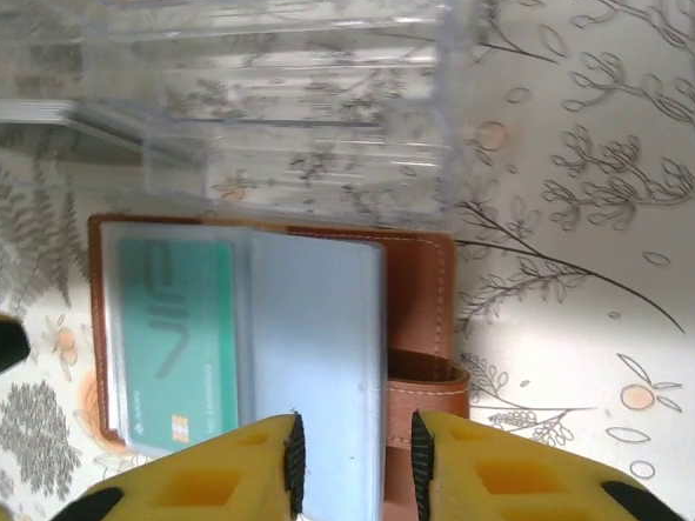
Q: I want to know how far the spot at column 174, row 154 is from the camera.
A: It's roughly 17.1 cm from the lens.
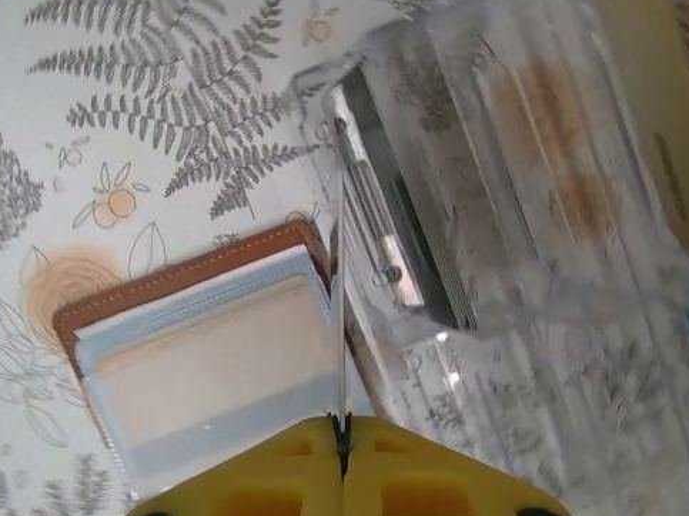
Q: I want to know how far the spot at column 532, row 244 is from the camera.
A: It's roughly 22.5 cm from the lens.
